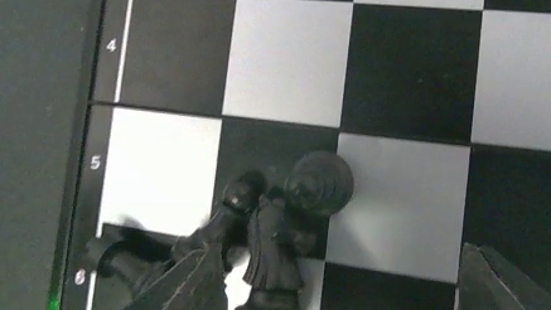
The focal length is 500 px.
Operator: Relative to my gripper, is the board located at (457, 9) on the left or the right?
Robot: right
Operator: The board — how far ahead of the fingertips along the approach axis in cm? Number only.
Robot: 4.6
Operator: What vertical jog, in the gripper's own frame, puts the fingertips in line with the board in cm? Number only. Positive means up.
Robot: 4.0
